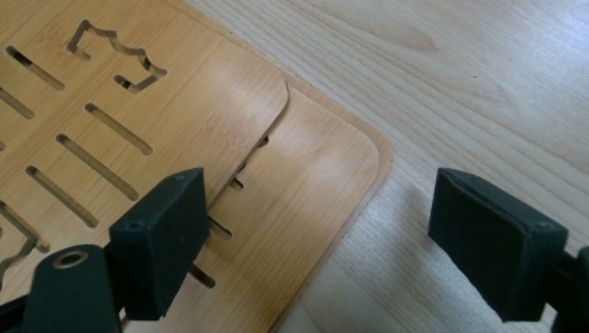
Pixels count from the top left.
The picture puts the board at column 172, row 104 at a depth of 5 in.
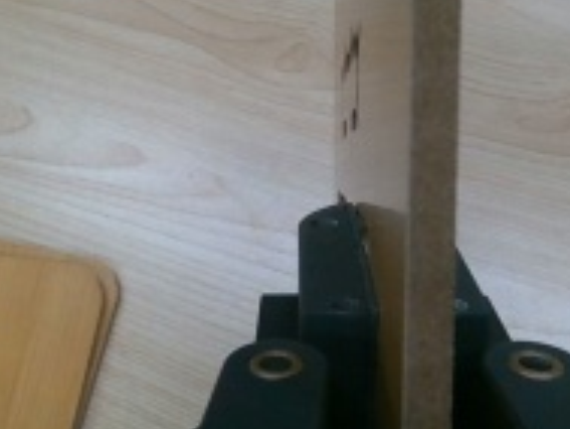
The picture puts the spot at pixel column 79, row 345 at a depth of 9 in.
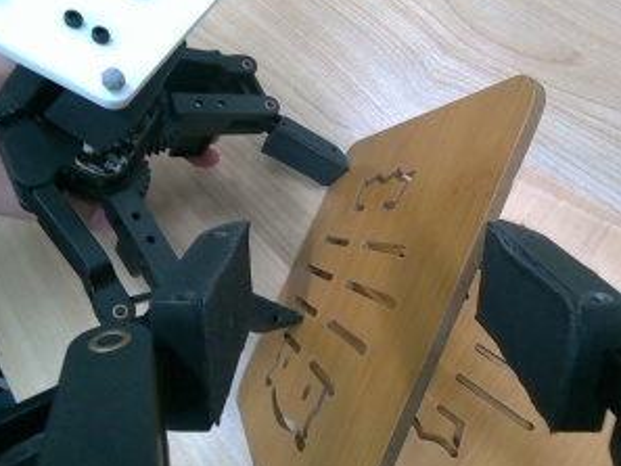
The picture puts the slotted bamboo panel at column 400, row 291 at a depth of 5 in.
